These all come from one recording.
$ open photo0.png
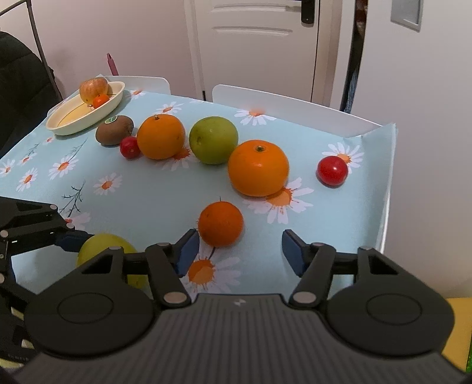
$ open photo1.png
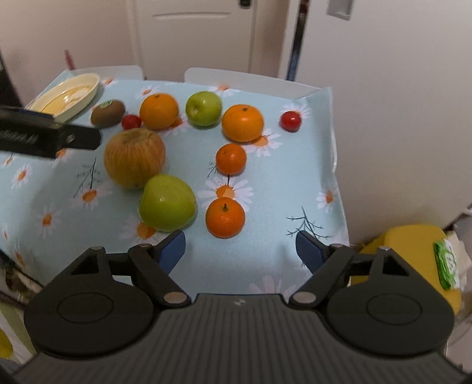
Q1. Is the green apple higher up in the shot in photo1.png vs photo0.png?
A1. no

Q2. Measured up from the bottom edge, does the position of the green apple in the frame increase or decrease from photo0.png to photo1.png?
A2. decrease

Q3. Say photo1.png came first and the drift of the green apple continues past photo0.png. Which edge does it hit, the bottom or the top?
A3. the top

